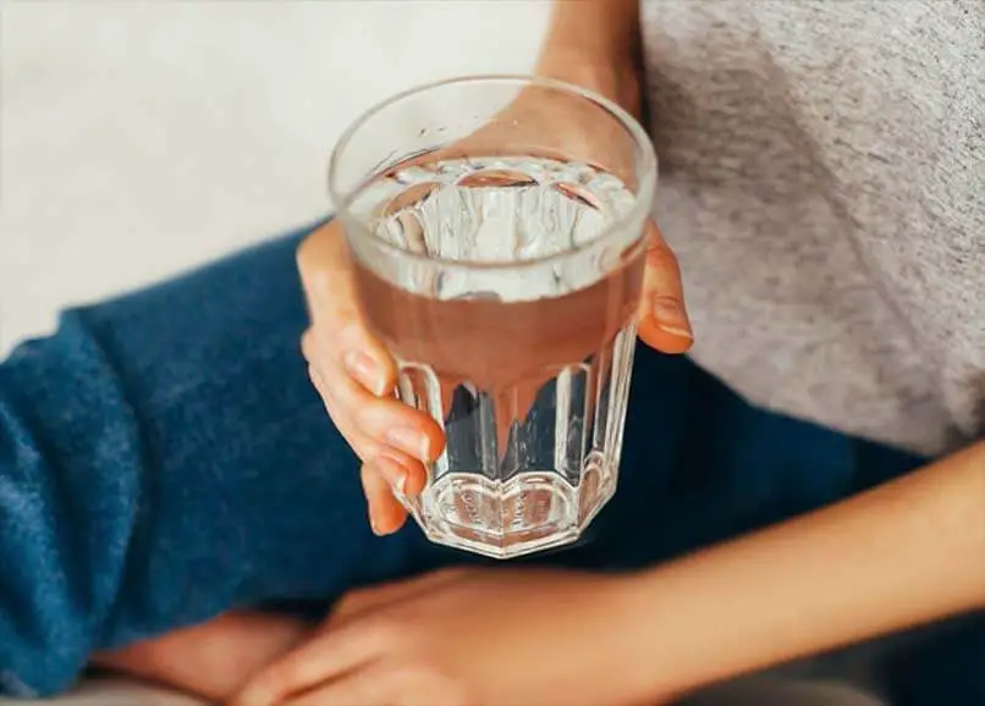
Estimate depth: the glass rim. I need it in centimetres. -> 50.9 centimetres
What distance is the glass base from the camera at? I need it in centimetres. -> 56.0 centimetres
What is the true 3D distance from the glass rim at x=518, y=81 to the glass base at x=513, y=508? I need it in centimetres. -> 13.5 centimetres
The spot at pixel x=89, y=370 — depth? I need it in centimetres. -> 62.0 centimetres
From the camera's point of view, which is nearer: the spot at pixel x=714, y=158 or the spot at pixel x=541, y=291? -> The spot at pixel x=541, y=291
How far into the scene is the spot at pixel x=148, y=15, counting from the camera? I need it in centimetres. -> 81.1 centimetres
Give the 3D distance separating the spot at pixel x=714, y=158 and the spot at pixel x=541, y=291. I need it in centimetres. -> 21.5 centimetres
